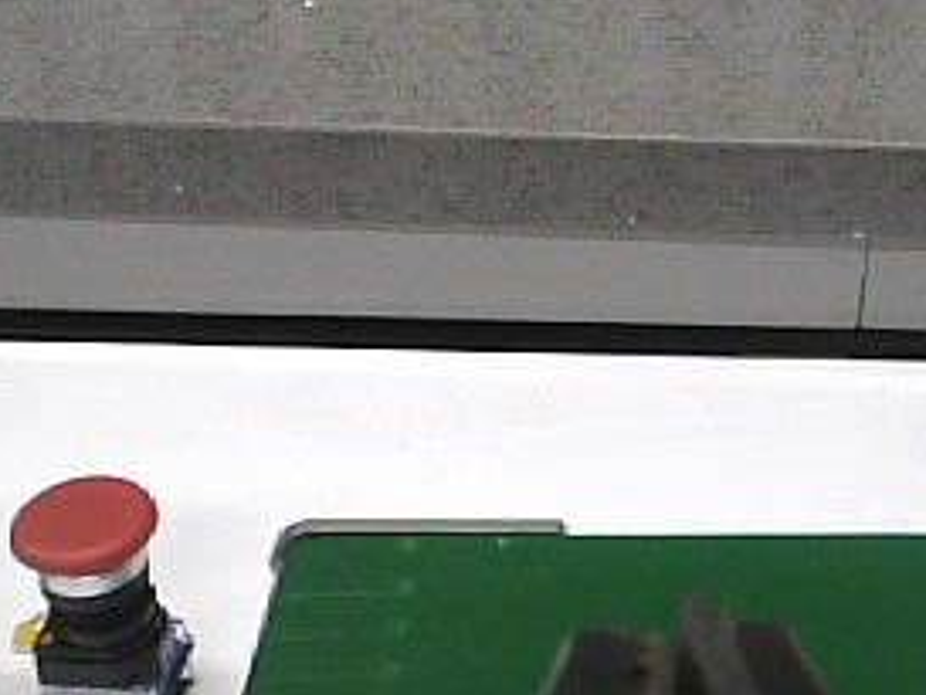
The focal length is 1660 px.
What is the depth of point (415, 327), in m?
0.654
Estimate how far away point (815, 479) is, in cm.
59.2
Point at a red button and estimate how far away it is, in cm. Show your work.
Location: (89, 523)
Edges: (11, 525), (154, 525)
Apparent span = 154 − 11 = 143 px
Actual span ≈ 3.7 cm
Distance = focal length × actual span ÷ apparent span = 1660 × 3.7 ÷ 143 = 43.0 cm
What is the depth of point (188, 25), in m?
0.668
